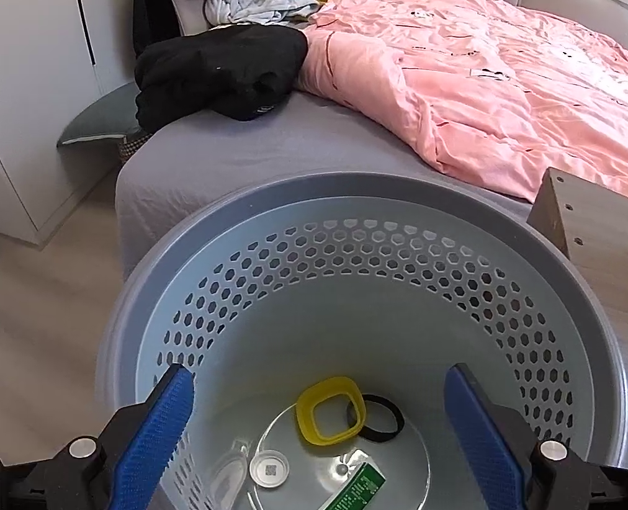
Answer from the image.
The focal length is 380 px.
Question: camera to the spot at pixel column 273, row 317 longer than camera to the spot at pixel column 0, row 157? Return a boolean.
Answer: false

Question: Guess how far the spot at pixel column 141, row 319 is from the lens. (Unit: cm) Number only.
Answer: 17.4

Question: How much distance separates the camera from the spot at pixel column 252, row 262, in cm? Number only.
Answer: 26.2

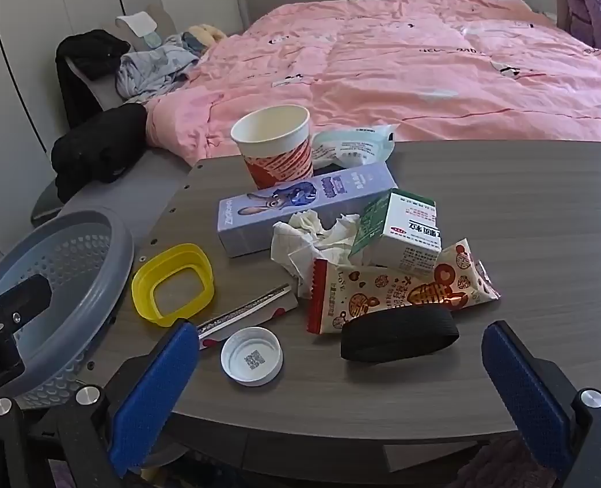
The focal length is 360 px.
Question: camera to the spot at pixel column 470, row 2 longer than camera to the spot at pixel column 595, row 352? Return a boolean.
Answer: true

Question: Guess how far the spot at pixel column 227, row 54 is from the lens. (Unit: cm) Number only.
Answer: 134.7

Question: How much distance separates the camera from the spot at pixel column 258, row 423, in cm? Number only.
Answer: 19.5

